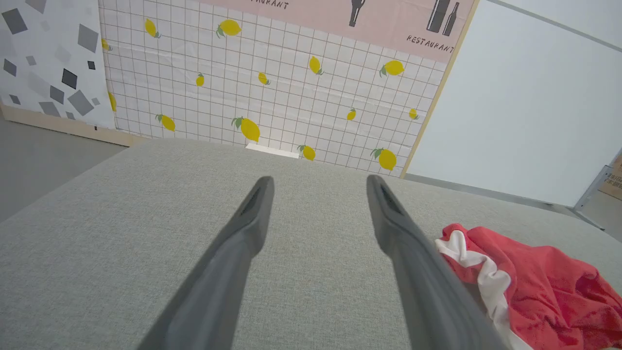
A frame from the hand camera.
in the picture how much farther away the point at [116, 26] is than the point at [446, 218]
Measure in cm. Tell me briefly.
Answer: 41.3 cm.
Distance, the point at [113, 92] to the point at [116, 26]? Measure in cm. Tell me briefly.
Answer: The distance is about 25.2 cm.
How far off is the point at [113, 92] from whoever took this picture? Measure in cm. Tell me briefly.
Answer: The depth is 90.9 cm.
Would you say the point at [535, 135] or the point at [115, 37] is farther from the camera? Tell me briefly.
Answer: I think the point at [535, 135].
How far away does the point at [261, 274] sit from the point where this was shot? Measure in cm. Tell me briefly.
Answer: 22.9 cm.
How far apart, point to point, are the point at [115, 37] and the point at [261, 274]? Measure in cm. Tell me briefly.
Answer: That's roughly 103.7 cm.
